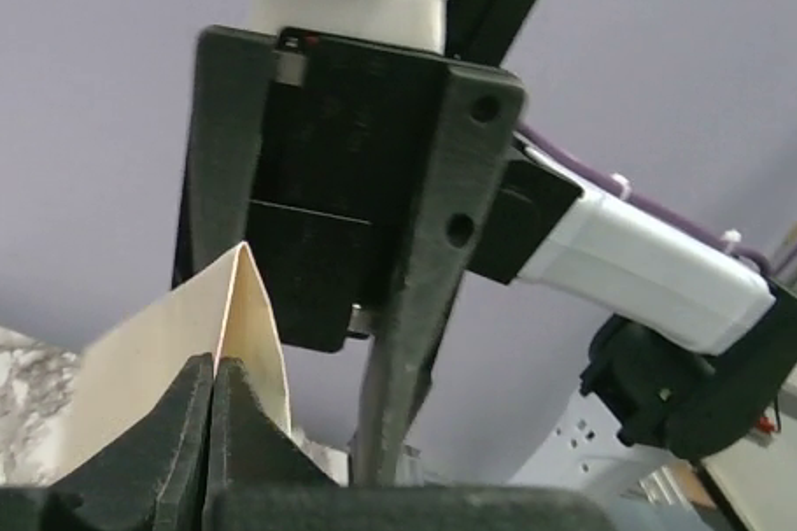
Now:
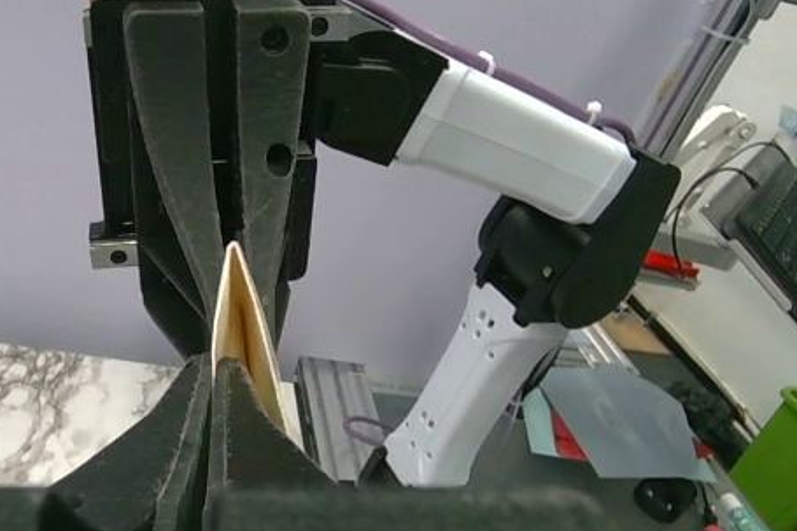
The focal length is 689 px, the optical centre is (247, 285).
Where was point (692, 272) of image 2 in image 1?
[769, 428]
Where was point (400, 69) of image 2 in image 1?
moved
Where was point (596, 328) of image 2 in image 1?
[664, 469]
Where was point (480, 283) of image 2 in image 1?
[585, 391]
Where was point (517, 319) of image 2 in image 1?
[621, 437]
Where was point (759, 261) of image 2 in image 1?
out of view
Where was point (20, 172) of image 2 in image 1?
[129, 190]
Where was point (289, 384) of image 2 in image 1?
[343, 454]
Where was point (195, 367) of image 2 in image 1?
on the gripper
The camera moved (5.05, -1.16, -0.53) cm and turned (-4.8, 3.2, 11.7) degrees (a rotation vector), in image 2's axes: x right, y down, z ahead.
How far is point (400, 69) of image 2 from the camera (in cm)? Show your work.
In image 1: it moved, so can't triangulate
Depth by eye ~ 31.0 cm
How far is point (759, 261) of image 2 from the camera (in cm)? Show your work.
In image 1: out of view, so can't triangulate
Depth by eye ~ 63.3 cm
